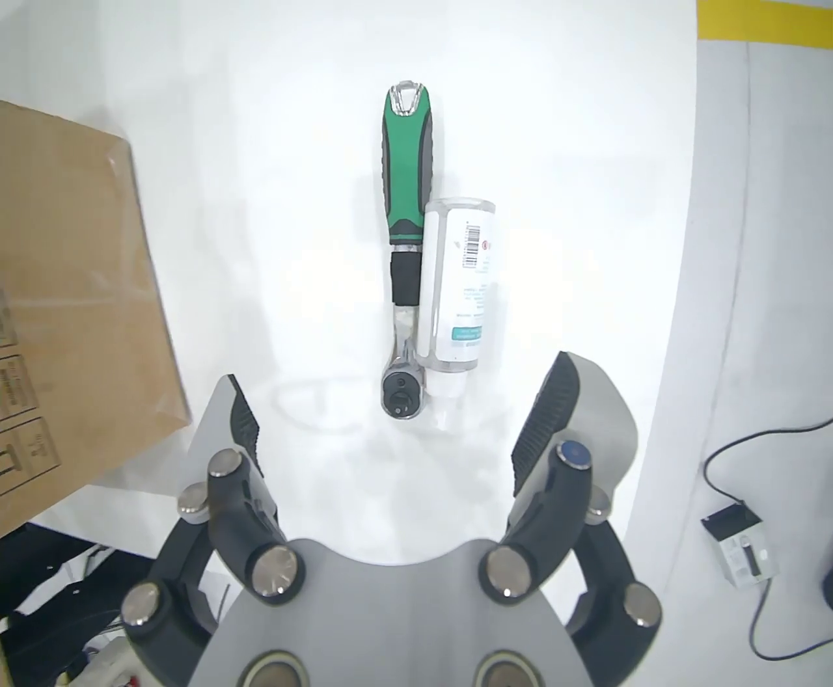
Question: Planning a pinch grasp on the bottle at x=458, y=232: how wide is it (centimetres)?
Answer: The bottle at x=458, y=232 measures 3.7 cm across.

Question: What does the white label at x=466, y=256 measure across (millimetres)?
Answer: Width-wise, the white label at x=466, y=256 comes in at 27 mm.

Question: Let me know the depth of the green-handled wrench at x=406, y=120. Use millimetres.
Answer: Looking through the camera, the green-handled wrench at x=406, y=120 is about 162 mm away.

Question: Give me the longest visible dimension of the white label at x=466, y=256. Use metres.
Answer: Measured end to end, the white label at x=466, y=256 is approximately 0.084 m.

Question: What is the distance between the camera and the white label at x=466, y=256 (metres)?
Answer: In this image, the depth of the white label at x=466, y=256 is roughly 0.164 m.

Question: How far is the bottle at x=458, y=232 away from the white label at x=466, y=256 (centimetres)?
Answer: The bottle at x=458, y=232 and the white label at x=466, y=256 are 1.3 cm apart.

